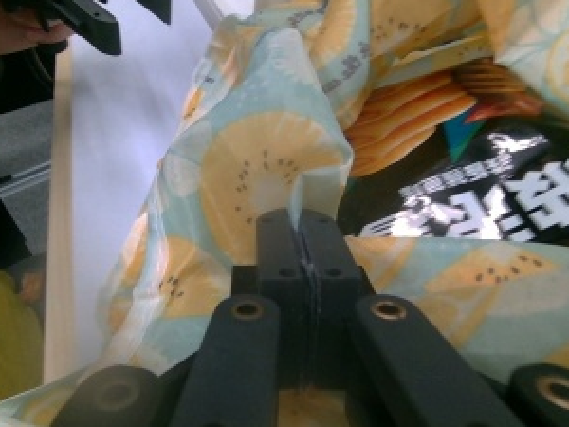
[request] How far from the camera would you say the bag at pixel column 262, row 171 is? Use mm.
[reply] 130
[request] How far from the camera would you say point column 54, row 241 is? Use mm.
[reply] 259
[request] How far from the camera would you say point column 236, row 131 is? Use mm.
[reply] 137
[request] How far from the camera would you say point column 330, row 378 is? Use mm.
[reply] 83
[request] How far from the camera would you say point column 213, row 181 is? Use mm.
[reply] 134
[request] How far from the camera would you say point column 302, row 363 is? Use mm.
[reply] 83
